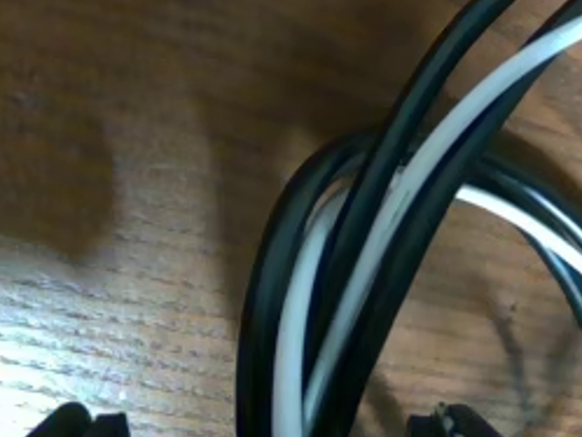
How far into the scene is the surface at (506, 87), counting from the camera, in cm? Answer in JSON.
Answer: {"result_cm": 10.2}
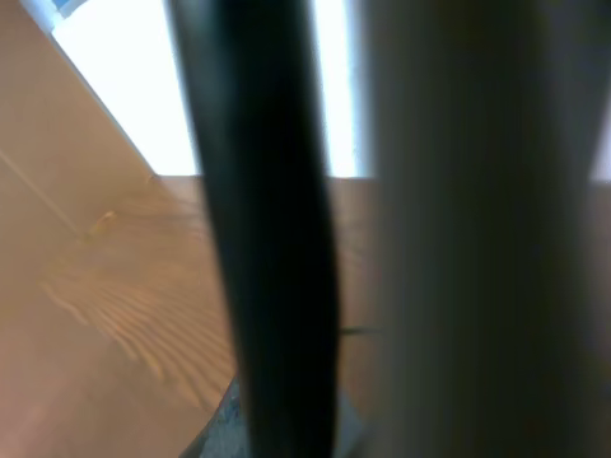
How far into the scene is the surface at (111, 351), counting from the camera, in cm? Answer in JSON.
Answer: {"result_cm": 51.8}
